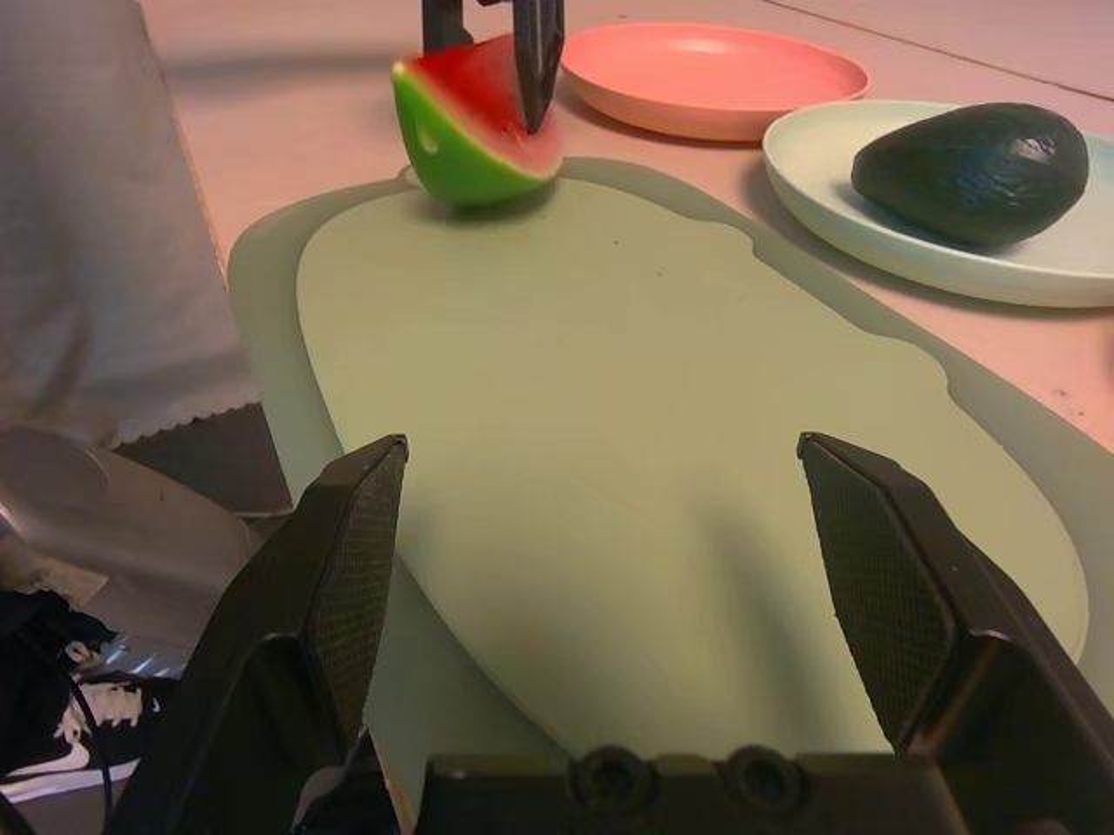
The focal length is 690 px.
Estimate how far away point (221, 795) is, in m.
0.07
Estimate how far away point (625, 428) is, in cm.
21.0
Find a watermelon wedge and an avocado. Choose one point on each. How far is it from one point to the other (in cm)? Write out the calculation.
Watermelon wedge: at (474, 152), depth ≈ 27.6 cm
Avocado: at (984, 174), depth ≈ 25.9 cm
Offset across the image ≈ 19.7 cm
Depth offset = 27.6 - 25.9 = 1.7 cm
Total distance = sqrt(offset across the image^2 + depth offset^2) = sqrt(19.7^2 + 1.7^2) = 19.8 cm
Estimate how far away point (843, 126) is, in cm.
37.6
